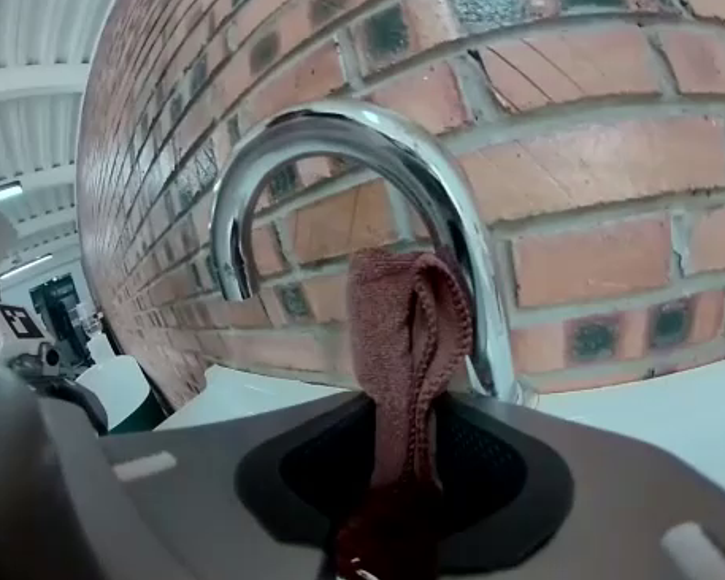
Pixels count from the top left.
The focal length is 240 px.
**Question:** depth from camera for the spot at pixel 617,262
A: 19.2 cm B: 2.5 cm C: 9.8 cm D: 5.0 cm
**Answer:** C

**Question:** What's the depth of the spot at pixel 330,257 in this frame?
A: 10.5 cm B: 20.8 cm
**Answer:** B

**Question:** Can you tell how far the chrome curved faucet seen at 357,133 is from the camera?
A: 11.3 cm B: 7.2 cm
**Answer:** B

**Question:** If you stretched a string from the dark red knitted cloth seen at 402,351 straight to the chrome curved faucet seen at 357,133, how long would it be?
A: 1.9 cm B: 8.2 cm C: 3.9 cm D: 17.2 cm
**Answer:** B

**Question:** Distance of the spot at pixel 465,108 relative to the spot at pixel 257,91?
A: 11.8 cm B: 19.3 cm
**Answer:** B

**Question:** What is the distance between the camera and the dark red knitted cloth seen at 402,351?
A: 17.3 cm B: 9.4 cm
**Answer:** B

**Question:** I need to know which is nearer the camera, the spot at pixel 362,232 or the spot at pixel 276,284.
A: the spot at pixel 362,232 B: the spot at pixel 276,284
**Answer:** A

